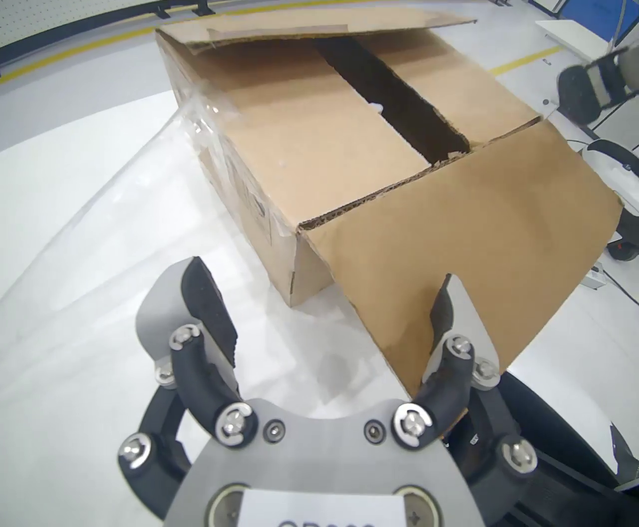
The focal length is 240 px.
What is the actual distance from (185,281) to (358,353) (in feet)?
0.690

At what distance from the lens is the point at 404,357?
0.374ft

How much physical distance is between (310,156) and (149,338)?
12.6 cm

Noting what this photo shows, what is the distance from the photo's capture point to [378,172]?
150mm

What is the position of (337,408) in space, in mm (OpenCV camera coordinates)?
(13, 143, 233)

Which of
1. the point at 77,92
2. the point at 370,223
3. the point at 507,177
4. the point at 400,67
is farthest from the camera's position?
the point at 77,92

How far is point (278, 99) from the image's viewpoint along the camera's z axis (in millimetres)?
166

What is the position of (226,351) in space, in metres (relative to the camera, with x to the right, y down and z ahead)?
(-0.040, 0.036, 0.096)

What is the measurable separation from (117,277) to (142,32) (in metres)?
2.174

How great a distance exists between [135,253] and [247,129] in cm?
21.6

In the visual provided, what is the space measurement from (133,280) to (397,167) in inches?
11.27

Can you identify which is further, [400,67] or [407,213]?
[400,67]

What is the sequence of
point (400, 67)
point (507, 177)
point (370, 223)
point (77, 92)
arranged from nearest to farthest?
point (370, 223) → point (507, 177) → point (400, 67) → point (77, 92)

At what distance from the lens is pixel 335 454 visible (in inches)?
2.13

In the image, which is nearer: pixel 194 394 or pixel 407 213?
pixel 194 394

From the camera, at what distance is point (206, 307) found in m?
0.098

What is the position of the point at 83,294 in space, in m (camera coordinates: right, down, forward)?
(-0.256, 0.032, 0.238)

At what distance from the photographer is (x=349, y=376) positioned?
0.248 meters

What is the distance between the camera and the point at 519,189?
0.177m

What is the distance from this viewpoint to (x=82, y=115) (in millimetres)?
1096

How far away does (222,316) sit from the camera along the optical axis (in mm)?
108

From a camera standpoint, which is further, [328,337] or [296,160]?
[328,337]

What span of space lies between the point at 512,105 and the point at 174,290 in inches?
13.41
